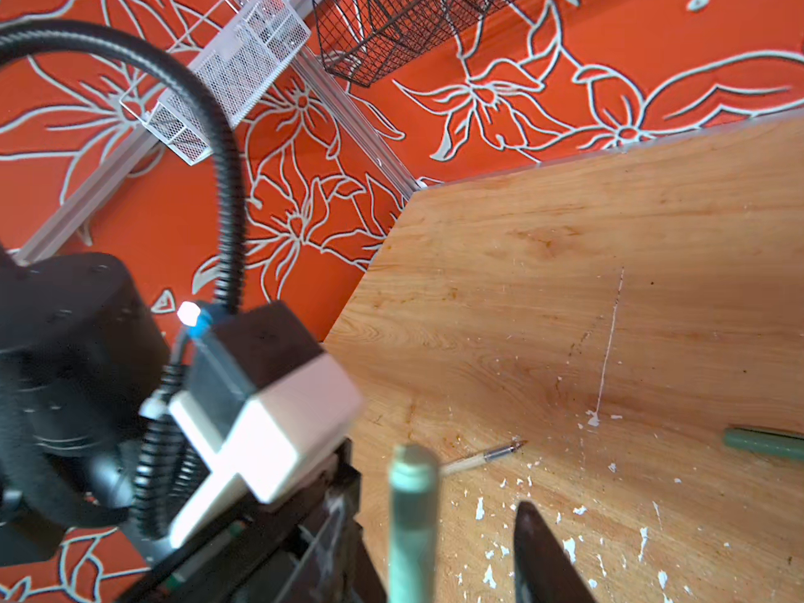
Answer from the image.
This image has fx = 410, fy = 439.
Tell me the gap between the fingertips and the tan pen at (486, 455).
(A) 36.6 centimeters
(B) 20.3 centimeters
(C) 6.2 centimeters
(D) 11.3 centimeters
(A)

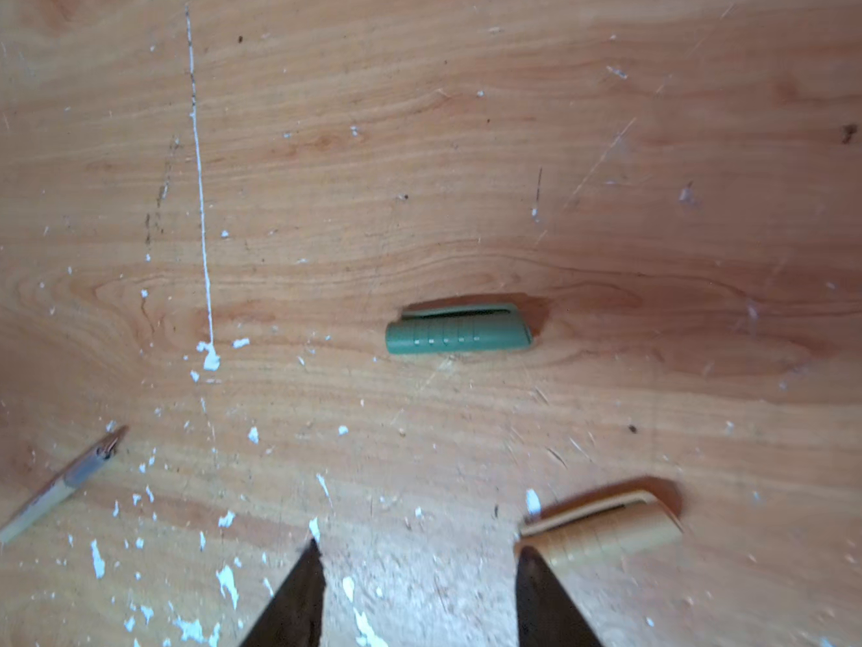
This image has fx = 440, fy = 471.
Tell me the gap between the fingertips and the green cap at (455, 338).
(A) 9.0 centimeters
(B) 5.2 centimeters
(A)

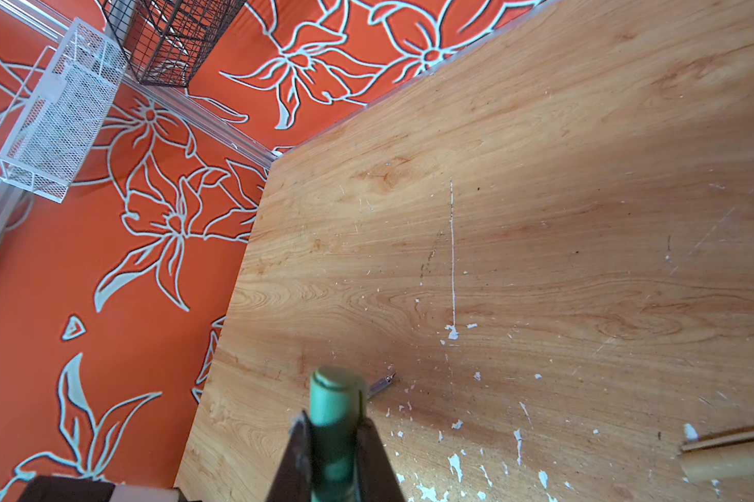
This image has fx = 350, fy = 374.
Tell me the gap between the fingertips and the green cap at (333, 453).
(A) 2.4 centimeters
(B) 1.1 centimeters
(B)

